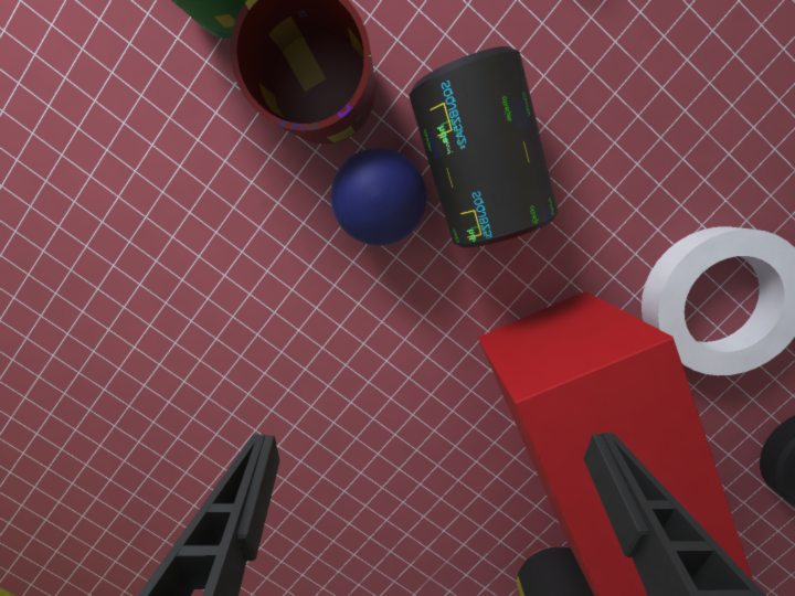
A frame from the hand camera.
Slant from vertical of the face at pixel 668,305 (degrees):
90°
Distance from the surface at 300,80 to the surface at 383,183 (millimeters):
114 millimeters
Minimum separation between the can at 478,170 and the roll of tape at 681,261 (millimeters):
107 millimeters
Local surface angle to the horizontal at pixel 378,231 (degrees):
41°
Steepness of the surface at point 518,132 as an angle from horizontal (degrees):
26°
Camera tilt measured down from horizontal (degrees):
77°
